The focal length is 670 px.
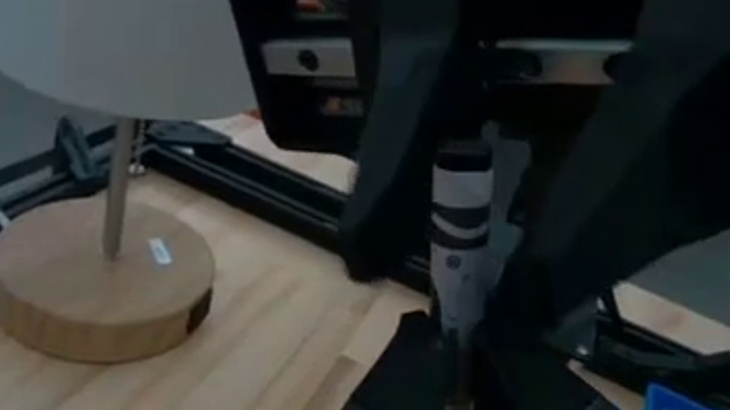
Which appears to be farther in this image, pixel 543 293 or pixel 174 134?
pixel 174 134

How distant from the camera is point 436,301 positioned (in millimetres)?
101

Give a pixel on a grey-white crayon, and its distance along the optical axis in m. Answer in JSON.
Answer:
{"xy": [462, 217], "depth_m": 0.097}

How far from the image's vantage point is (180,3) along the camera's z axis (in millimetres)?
317

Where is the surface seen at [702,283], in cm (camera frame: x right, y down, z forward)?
(124.2, 28.8, 238.9)

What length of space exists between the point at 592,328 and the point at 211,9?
39.9 centimetres

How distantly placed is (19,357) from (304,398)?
0.566 ft

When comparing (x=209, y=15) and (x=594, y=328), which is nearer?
(x=209, y=15)

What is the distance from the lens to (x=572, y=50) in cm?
14.7

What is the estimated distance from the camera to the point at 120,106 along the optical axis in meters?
0.326

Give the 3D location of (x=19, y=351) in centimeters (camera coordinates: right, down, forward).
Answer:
(-20.7, 8.8, 40.5)

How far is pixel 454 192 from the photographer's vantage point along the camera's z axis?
3.81 inches

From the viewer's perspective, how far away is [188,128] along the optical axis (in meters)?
0.674

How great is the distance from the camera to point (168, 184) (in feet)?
2.014

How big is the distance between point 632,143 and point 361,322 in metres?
0.432

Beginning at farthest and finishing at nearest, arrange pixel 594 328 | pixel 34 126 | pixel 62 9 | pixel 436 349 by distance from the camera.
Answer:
pixel 34 126 → pixel 594 328 → pixel 62 9 → pixel 436 349

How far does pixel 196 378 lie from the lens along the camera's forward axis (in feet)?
1.391

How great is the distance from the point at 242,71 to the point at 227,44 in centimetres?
1.7
